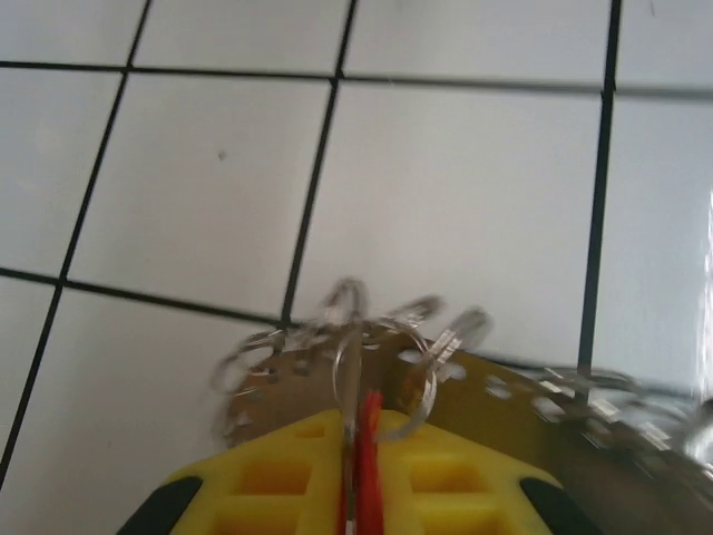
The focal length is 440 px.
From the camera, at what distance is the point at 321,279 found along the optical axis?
6.27 inches

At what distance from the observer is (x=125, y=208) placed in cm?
18.3

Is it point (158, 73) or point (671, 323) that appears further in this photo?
point (158, 73)

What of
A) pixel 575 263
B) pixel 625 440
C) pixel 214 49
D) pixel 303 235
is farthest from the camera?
pixel 214 49

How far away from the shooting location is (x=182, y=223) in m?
0.176

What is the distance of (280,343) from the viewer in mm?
157

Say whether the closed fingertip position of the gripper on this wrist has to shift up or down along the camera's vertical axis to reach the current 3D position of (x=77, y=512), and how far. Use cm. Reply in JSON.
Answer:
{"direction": "down", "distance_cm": 5.4}

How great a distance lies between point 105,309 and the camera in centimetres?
17.5

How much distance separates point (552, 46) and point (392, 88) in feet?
0.197

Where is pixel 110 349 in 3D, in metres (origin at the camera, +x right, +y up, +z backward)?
(-0.095, -0.031, -0.170)

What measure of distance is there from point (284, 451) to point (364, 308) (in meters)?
0.084

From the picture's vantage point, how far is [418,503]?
2.32 inches

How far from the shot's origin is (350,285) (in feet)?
0.512

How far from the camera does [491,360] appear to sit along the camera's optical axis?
142 millimetres

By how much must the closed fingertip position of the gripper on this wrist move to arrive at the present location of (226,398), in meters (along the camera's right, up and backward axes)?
(-0.047, -0.012, -0.063)

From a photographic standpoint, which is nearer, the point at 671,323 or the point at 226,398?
the point at 671,323

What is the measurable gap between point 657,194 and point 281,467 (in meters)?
0.144

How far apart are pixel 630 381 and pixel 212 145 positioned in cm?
17.3

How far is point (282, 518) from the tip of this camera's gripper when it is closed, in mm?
37

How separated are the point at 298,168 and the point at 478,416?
0.109 m

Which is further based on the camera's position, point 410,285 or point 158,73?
point 158,73

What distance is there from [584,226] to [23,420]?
22.0cm

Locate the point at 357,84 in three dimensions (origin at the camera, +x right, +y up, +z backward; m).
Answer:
(0.001, 0.073, -0.173)

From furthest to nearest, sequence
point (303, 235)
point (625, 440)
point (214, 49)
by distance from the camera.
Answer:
point (214, 49) → point (303, 235) → point (625, 440)

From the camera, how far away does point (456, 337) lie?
144mm

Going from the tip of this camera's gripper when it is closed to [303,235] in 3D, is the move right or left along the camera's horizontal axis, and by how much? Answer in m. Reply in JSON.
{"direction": "left", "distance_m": 0.020}

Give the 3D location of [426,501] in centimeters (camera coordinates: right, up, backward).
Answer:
(1.0, -3.1, -6.0)
